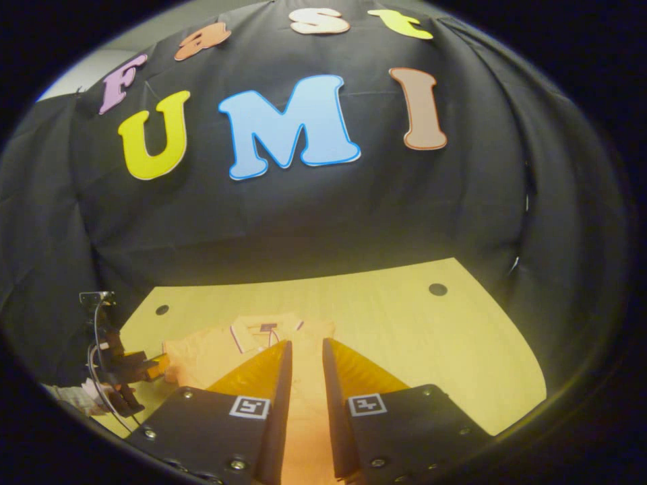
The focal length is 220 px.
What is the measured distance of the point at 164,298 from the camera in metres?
0.64

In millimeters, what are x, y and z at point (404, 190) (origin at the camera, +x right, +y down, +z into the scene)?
(245, -176, 607)

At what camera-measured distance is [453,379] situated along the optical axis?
0.920 feet

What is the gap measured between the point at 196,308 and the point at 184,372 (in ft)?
0.92

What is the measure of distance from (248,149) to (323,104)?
0.877 ft

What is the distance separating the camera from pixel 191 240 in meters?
0.68

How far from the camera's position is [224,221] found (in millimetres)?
653

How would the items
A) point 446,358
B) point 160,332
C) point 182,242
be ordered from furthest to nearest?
point 182,242 → point 160,332 → point 446,358

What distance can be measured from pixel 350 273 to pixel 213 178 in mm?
574

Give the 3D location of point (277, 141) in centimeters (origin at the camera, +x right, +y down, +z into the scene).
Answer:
(-12.7, -33.1, 55.3)

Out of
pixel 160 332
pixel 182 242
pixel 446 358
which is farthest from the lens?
pixel 182 242

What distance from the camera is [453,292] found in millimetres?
521

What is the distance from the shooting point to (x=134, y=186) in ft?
1.94

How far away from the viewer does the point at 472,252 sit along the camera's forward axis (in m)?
0.65

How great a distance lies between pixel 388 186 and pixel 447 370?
56.1cm

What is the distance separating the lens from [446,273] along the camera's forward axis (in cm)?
61.2

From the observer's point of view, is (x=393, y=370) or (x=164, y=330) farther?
(x=164, y=330)

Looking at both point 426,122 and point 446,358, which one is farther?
point 426,122

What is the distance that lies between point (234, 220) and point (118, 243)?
26.51 inches

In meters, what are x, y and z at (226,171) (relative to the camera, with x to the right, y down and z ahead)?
(-0.295, -0.252, 0.587)

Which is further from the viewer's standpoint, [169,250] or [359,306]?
[169,250]

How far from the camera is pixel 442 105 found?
46.4 centimetres

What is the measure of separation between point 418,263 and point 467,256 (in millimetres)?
198
